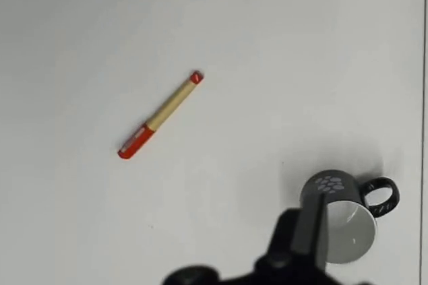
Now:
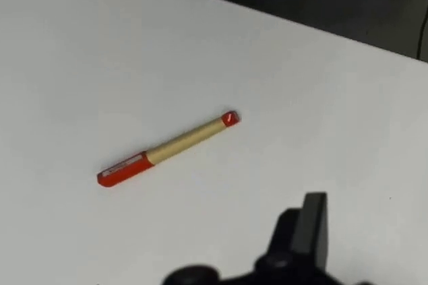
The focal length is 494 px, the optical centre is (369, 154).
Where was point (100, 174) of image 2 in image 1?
[119, 151]
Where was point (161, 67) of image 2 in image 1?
[128, 56]
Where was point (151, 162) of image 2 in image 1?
[152, 130]
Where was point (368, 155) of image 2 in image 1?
[308, 70]
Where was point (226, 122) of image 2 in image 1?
[195, 81]
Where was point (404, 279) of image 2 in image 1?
[364, 149]
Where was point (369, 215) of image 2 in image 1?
[325, 113]
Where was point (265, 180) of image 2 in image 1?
[241, 114]
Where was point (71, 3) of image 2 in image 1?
[36, 30]
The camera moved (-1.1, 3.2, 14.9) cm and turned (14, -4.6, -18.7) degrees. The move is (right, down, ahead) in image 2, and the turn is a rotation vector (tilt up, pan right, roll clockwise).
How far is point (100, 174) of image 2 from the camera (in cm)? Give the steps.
Same point in image 1: (119, 151)
Lens distortion: small
Without the rotation = (119, 151) rotated by (-14, 4.6, 18.7) degrees = (159, 197)
Disparity in x = 159 - 100 = 59 px
Pixels from centre = 159 - 369 = -210 px
Depth = (focal length * move right - pixels from centre * move ahead) / disparity = (494 * (-1.1) - (-210) * 14.9) / 59 = (-543.4 - (-3129)) / 59 = 2585.6 / 59 = 43.8 cm
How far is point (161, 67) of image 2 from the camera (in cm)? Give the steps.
Same point in image 1: (128, 56)
Lens distortion: small
Without the rotation = (128, 56) rotated by (-14, 4.6, 18.7) degrees = (204, 116)
Disparity in y = 116 - 67 = 49 px
Pixels from centre = 116 - 154 = -38 px
Depth = (focal length * move down - pixels from centre * move ahead) / disparity = (494 * 3.2 - (-38) * 14.9) / 49 = (1580.8 - (-566.2)) / 49 = 2147 / 49 = 43.8 cm
